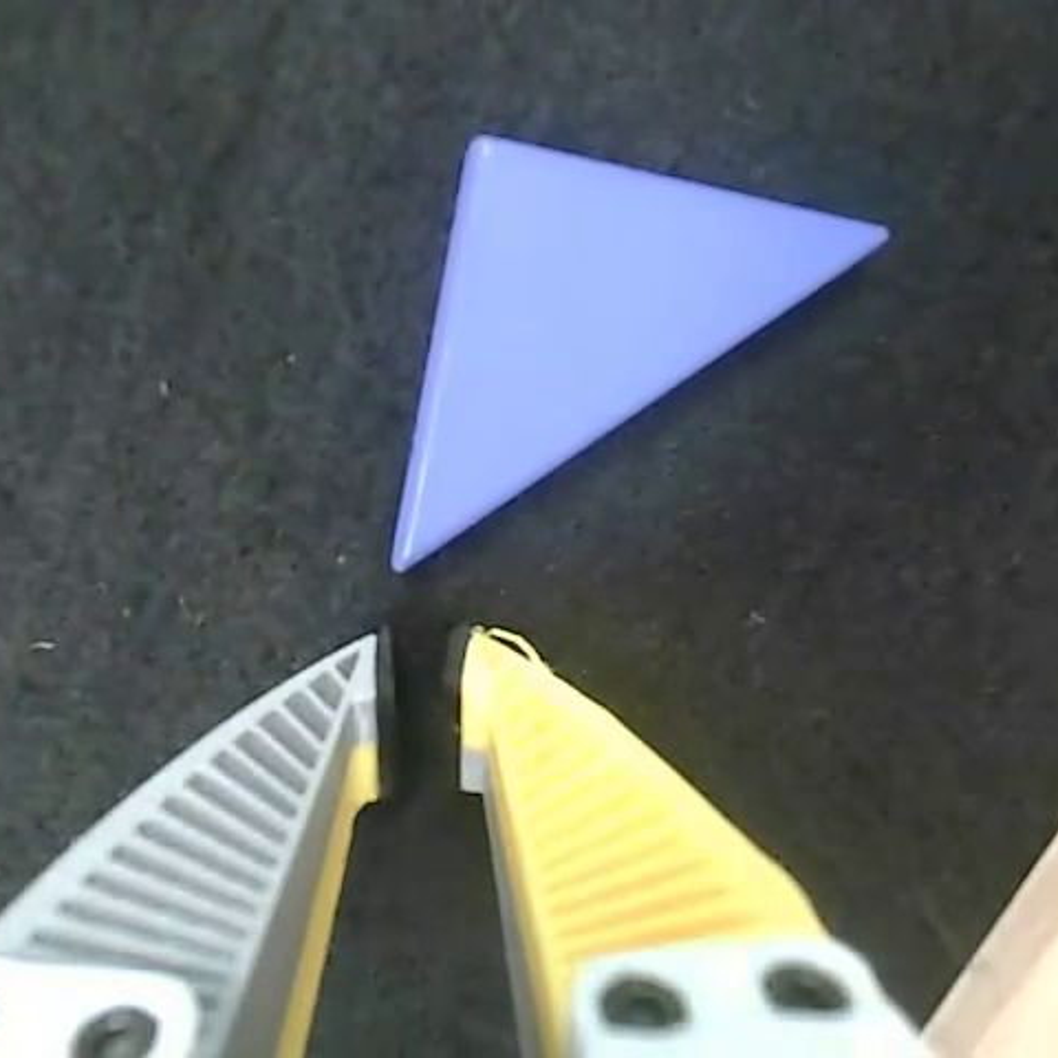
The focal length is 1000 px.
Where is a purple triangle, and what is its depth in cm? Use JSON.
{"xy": [589, 331], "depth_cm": 11.4}
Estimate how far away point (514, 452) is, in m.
0.115
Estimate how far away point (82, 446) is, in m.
0.117
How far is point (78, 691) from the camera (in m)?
0.122
